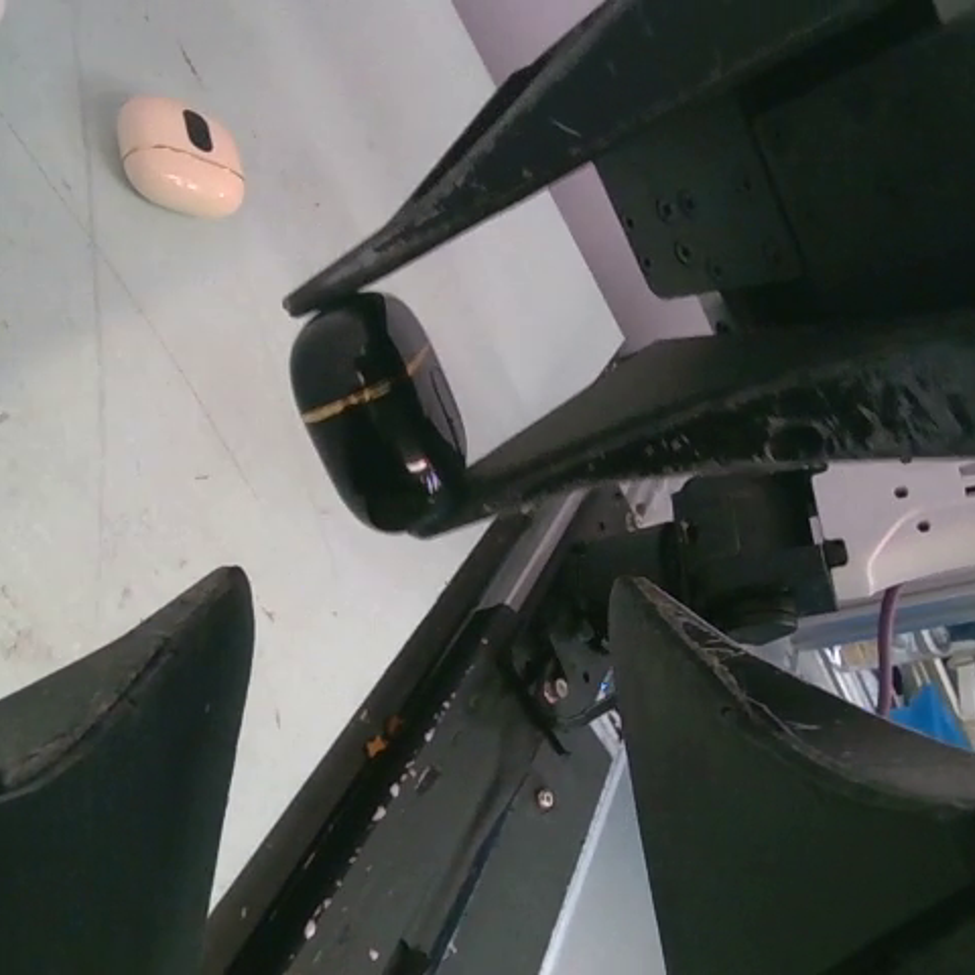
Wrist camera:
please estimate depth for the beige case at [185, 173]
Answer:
34.1 cm
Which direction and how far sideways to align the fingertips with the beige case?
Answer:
9.7 cm left
